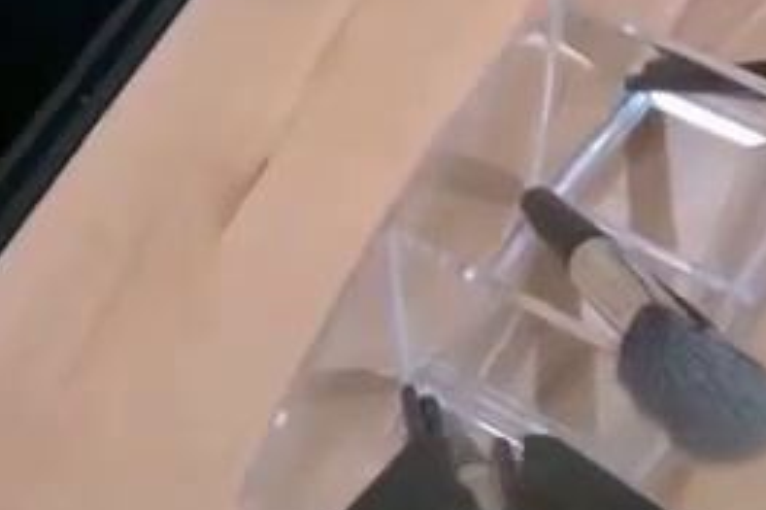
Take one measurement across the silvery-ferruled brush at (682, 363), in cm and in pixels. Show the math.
Physical size ≈ 1.6 cm
Edges: (643, 413), (712, 326)
Size in pixels = √((712 − 643)² + (413 − 326)²) = 111 px
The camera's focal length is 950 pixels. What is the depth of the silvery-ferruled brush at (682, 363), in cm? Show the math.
Depth = focal length × physical size / size in pixels = 950 × 1.6 / 111 = 13.7 cm
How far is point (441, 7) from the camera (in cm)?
30.7
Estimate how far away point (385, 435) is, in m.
0.24
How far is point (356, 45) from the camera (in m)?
0.30
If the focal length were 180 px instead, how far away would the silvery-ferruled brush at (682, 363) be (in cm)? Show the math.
Depth = focal length × physical size / size in pixels = 180 × 1.6 / 111 = 2.6 cm
